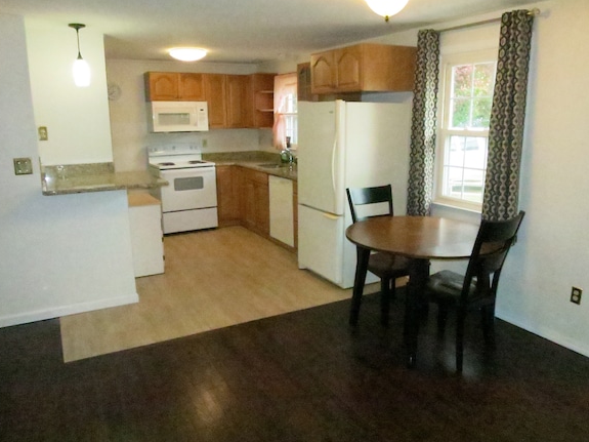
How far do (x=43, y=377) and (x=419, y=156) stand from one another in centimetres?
318

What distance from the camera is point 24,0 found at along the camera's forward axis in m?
2.78

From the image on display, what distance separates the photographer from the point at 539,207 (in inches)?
126

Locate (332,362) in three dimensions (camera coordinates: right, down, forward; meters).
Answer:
(0.24, 0.91, 2.98)

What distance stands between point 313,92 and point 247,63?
259 centimetres

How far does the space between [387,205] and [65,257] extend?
2754mm

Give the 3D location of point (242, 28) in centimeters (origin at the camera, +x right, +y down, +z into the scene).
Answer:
(-44, -161, 382)

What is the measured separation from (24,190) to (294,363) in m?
2.35

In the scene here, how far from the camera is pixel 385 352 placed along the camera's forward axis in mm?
3099

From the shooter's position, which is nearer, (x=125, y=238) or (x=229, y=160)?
(x=125, y=238)

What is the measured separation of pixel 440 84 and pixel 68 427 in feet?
11.7

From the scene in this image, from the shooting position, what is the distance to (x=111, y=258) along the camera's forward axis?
383 centimetres

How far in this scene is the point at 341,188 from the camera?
393 cm

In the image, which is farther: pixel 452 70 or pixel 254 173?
pixel 254 173

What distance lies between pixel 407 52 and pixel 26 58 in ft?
9.79

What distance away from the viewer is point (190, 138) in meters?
6.63

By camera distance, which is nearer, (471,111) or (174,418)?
(174,418)

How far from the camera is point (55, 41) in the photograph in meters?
3.70

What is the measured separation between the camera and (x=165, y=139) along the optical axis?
6.43 metres

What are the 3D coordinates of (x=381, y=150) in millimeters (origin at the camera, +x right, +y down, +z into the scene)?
(764, -622, 4041)

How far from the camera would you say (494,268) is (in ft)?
9.16

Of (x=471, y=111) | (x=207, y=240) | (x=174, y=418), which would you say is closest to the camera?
(x=174, y=418)

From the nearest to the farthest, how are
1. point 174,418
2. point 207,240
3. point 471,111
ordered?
1. point 174,418
2. point 471,111
3. point 207,240
